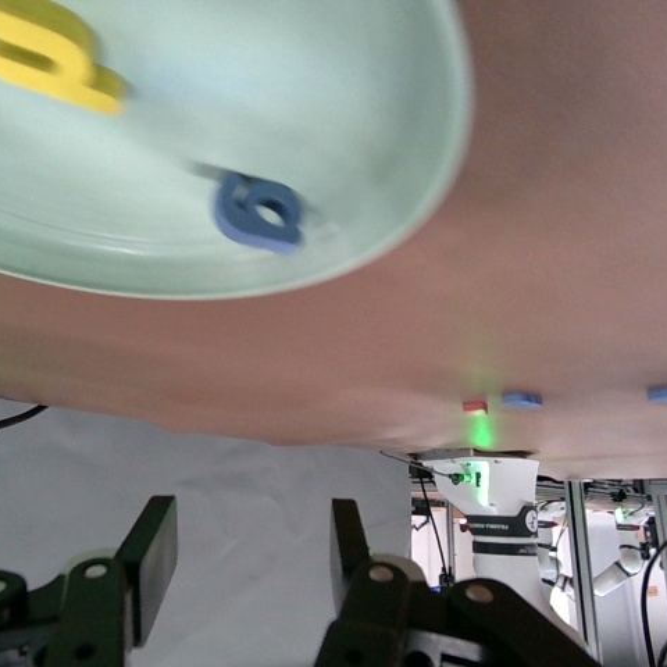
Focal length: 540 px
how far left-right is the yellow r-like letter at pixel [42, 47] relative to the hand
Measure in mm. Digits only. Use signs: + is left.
49
